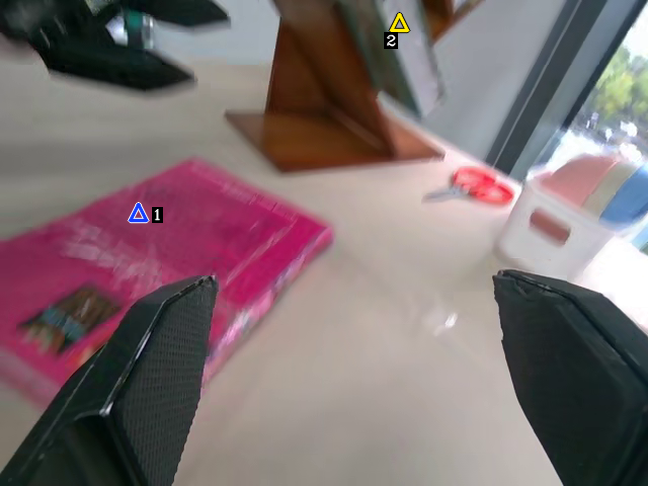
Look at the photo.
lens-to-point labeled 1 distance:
310 mm
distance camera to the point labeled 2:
358 mm
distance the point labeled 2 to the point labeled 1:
277 mm
